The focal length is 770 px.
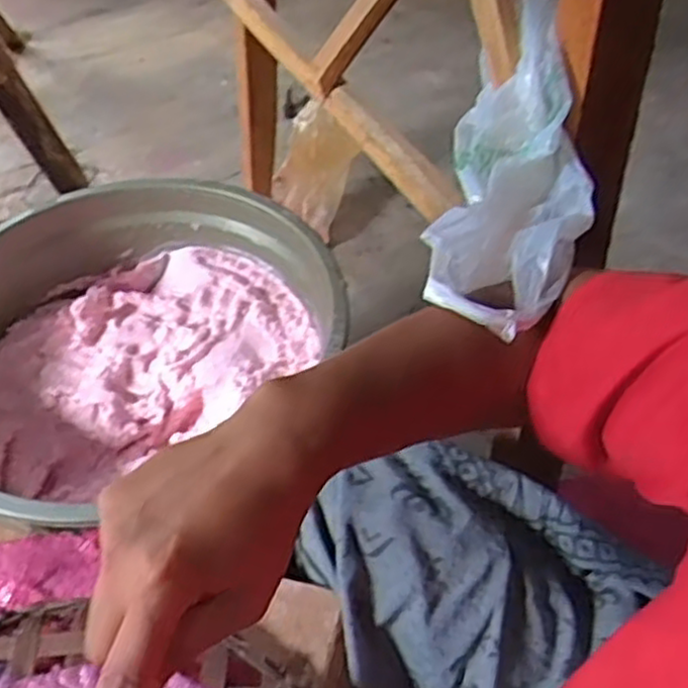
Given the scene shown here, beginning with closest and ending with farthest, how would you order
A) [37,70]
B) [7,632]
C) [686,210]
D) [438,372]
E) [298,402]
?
[298,402], [438,372], [7,632], [686,210], [37,70]

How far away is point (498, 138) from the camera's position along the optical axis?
19.45 inches

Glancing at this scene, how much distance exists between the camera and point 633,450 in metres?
0.356

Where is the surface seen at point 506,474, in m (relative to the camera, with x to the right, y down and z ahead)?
(0.124, 0.100, 0.590)

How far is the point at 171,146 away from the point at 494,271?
1108 mm

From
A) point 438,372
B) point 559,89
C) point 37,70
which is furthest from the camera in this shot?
point 37,70

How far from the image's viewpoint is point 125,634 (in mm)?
280

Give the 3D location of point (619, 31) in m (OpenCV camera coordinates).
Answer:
(0.161, -0.182, 0.461)

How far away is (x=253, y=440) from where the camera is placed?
329mm

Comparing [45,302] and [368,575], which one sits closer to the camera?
[368,575]

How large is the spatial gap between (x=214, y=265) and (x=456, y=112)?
81.0 centimetres

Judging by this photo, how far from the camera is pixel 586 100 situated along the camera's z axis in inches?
18.62

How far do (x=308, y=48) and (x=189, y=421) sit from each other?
1.452 m

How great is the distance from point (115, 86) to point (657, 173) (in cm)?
104.5

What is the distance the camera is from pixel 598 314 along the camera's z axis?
381 mm

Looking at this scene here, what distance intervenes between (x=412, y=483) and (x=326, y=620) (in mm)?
117

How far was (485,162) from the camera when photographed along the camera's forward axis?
1.621 feet

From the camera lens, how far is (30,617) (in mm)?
546

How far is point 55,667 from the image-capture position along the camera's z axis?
51.9 centimetres

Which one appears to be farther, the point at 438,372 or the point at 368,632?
the point at 368,632

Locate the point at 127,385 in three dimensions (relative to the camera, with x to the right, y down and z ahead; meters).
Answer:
(-0.219, 0.042, 0.779)

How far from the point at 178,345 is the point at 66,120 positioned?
89.0 centimetres

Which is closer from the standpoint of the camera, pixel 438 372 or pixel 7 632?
pixel 438 372
